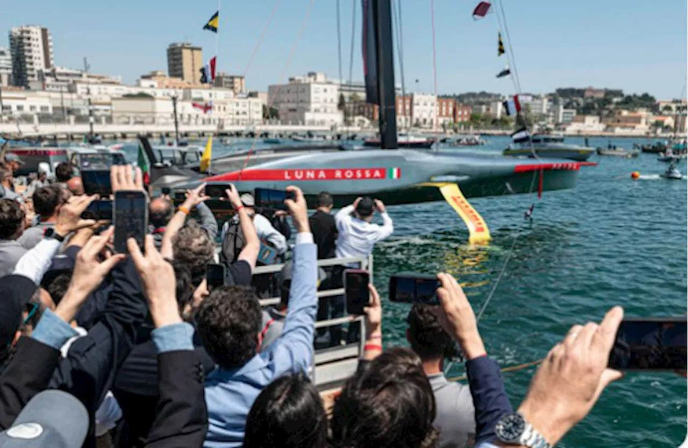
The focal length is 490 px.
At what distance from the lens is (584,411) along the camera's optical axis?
4.54ft

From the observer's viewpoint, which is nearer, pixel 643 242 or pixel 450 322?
pixel 450 322

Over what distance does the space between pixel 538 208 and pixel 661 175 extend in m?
20.7

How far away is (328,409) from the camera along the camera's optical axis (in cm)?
380

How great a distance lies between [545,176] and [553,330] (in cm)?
888

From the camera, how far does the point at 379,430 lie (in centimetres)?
147

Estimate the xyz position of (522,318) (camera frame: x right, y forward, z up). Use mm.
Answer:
(2992, 8219, -1579)

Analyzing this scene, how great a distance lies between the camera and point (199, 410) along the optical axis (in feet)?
5.83

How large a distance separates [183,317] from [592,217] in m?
18.9

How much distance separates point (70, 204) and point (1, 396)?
6.23 feet

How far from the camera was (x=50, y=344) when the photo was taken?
179 cm

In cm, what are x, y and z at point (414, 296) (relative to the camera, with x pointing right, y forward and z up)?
(32, 222, -33)

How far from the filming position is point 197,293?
9.88 ft

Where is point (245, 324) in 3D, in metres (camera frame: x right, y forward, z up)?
(-0.42, 2.10, -0.43)

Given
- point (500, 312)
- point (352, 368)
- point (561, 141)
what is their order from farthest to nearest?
1. point (561, 141)
2. point (500, 312)
3. point (352, 368)

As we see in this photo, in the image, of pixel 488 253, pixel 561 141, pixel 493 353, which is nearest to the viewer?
pixel 493 353

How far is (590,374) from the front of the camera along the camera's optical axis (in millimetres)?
1368

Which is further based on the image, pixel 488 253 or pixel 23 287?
pixel 488 253

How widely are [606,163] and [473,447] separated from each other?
55.1 meters

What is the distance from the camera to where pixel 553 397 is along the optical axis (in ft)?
4.55

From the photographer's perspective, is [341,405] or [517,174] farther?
[517,174]

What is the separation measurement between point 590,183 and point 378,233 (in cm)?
2985

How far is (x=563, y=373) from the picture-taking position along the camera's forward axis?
139 cm
